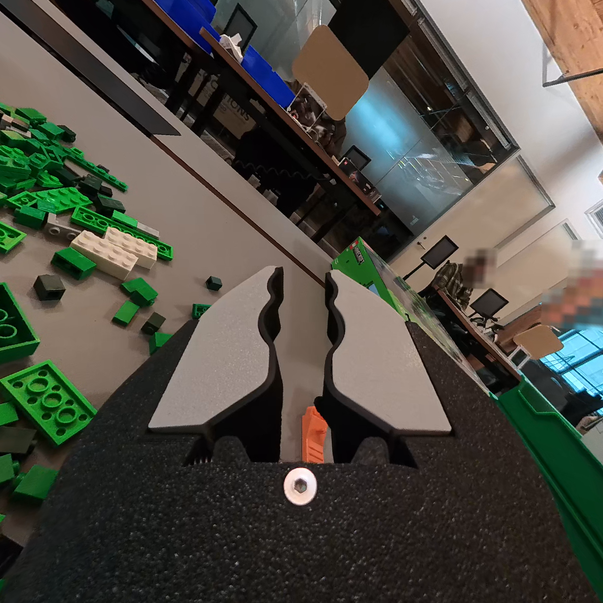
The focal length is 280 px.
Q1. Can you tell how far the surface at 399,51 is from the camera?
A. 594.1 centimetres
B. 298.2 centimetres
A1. B

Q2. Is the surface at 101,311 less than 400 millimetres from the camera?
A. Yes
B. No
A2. A

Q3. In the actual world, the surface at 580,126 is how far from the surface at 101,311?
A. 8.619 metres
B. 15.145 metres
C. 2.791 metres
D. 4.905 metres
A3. D

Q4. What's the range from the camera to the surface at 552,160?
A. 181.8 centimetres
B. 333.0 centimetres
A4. B

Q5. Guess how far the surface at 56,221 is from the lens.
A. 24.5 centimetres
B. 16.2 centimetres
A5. B

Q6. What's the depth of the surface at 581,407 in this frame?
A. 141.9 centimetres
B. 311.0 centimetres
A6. A

